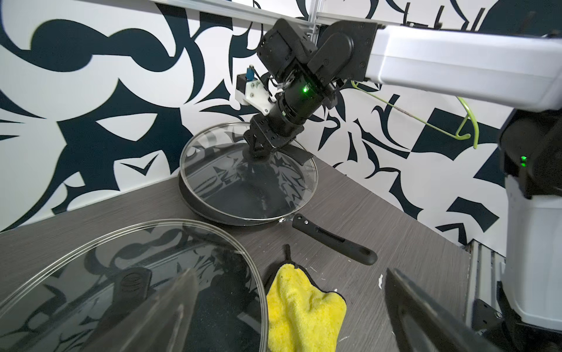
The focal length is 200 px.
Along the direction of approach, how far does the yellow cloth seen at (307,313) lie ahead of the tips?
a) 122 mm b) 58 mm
a
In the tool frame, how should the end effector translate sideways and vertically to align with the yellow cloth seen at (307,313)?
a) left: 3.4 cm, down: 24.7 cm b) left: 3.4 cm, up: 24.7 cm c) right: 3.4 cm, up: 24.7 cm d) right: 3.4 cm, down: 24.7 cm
d
